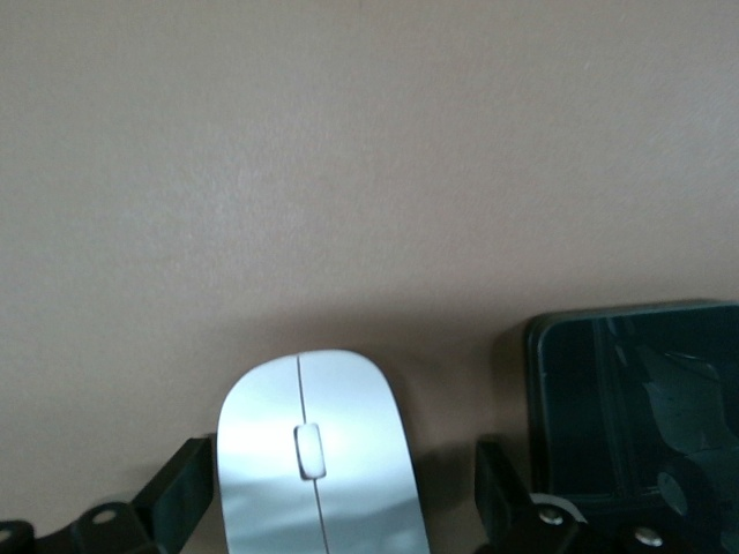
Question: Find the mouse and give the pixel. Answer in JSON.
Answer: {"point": [314, 443]}

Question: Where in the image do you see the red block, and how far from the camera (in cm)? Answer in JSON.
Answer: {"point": null, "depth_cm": null}

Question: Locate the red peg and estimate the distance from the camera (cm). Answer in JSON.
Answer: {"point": null, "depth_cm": null}

